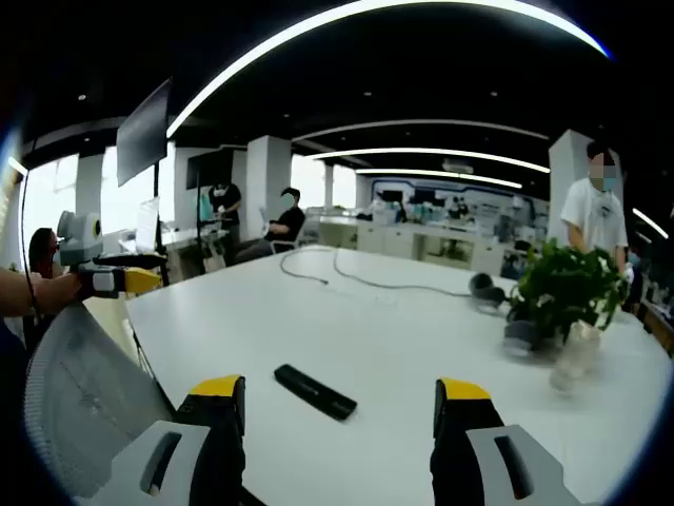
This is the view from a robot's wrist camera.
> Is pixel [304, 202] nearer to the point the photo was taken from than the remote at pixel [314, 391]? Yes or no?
no
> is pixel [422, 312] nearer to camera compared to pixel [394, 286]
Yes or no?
yes
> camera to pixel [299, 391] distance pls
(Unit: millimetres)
314 mm
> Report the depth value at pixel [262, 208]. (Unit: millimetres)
2812 mm
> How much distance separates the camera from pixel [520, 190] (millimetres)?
3414 mm
